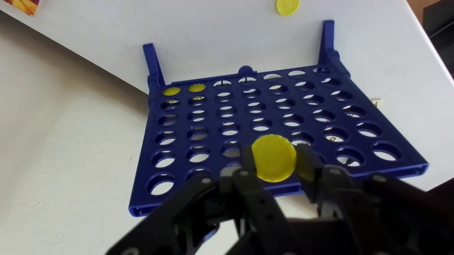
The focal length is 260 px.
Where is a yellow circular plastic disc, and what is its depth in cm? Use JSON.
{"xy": [273, 149], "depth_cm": 16.1}
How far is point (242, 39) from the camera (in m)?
0.389
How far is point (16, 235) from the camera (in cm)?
24.3
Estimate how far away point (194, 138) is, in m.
0.278
